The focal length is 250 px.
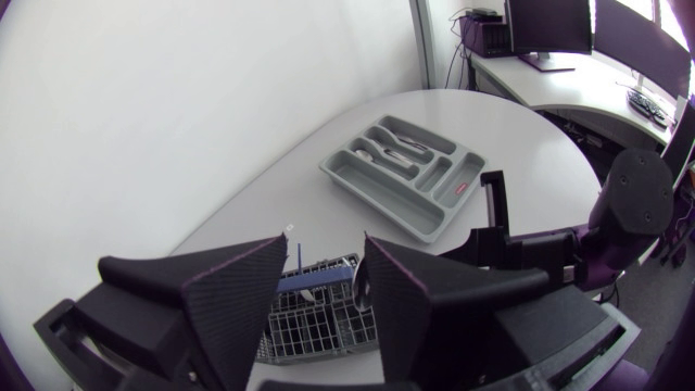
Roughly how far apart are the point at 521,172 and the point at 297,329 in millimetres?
621

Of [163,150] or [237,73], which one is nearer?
[163,150]

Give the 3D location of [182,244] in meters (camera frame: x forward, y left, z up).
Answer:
(0.664, 0.500, -0.219)

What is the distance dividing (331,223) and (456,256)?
434 millimetres

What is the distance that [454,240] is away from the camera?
1.494ft

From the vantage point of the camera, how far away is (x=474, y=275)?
49mm

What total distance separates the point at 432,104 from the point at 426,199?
0.469m

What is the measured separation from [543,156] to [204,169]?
99.8cm

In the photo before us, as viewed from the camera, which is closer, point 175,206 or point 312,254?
point 312,254

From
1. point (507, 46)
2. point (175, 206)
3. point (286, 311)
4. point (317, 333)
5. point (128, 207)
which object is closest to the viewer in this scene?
point (317, 333)

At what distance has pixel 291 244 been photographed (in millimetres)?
565

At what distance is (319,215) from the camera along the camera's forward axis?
0.608 meters

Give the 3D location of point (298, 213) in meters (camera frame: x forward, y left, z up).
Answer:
(0.632, 0.102, -0.094)

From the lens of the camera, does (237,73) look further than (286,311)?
Yes

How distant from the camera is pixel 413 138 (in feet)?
2.302

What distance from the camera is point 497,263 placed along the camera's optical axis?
14.1 centimetres

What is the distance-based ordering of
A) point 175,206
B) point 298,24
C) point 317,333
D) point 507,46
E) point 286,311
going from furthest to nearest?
point 507,46
point 298,24
point 175,206
point 286,311
point 317,333

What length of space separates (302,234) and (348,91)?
61.8 cm

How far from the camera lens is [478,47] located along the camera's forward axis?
3.309ft

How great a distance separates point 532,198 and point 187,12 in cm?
98.7

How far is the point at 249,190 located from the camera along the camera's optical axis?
759mm

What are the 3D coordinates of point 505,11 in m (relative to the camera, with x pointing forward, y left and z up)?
(0.713, -0.748, 0.738)

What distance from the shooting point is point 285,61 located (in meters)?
0.717
